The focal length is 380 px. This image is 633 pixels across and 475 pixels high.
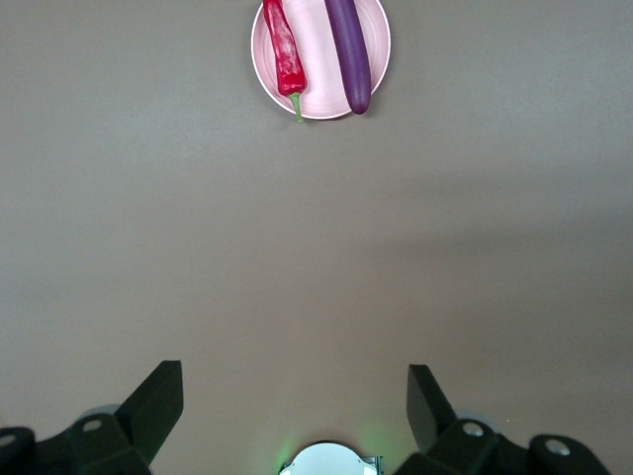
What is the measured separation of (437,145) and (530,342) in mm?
381

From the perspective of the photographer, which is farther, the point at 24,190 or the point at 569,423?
the point at 569,423

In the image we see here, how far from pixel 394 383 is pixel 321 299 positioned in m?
0.21

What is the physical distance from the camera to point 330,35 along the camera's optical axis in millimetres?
556

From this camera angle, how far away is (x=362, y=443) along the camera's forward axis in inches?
28.39

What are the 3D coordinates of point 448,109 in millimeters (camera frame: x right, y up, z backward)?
(196, 201, -580)

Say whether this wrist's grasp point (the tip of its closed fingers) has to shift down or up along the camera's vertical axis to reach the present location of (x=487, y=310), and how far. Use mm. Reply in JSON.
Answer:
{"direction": "down", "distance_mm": 55}

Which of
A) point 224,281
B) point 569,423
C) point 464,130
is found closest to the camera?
point 464,130

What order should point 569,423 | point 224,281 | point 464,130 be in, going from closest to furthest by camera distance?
point 464,130 → point 224,281 → point 569,423

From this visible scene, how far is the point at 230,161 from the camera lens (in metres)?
0.61

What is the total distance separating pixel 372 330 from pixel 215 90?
1.530 feet

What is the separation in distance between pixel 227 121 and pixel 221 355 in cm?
40.4

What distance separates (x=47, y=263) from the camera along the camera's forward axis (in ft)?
2.14

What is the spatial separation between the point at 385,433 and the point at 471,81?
62.6cm

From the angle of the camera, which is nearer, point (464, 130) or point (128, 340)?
point (464, 130)

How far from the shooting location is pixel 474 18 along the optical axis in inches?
21.66

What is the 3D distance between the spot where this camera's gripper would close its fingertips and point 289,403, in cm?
59.2

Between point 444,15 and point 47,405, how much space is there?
0.96 m

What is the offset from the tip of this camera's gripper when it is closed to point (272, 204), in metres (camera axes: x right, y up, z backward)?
(-0.066, 0.123, -0.456)

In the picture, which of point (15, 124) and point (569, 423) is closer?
point (15, 124)

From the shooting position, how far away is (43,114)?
59.4 centimetres

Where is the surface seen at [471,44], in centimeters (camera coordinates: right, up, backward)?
(22.3, 29.0, -55.8)

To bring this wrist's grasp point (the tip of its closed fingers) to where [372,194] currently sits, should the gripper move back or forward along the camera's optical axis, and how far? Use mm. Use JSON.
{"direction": "forward", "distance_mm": 448}

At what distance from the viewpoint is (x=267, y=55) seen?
56.0 cm

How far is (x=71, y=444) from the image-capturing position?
0.10 meters

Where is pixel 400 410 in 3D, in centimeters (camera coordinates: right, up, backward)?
(14.8, -31.0, -70.2)

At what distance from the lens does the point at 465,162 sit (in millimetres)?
597
